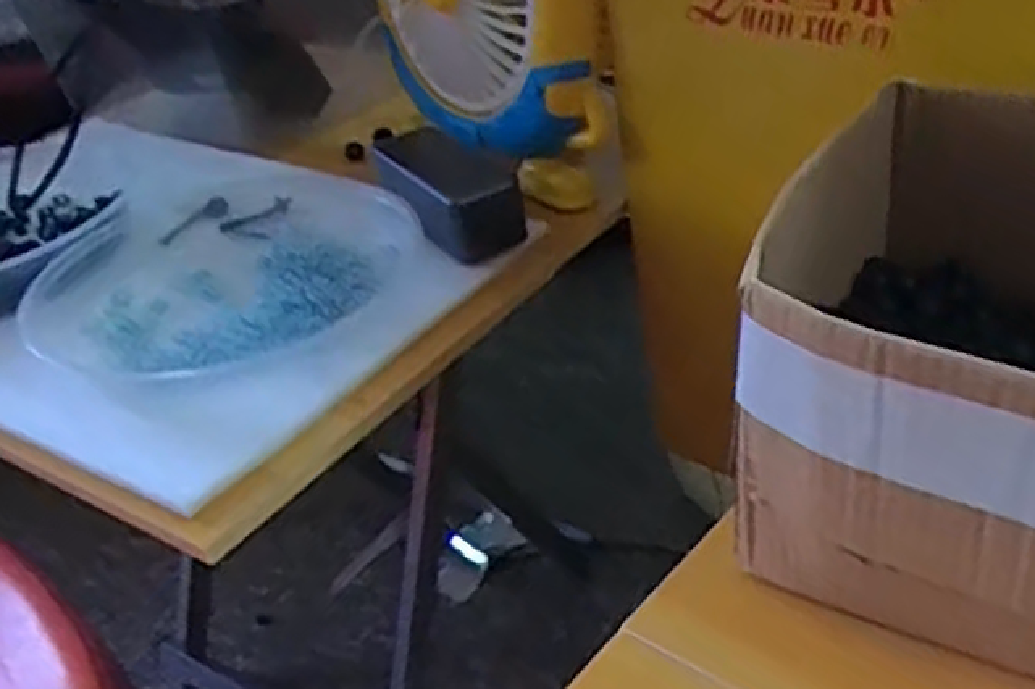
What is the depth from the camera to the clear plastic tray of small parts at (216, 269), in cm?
70.9
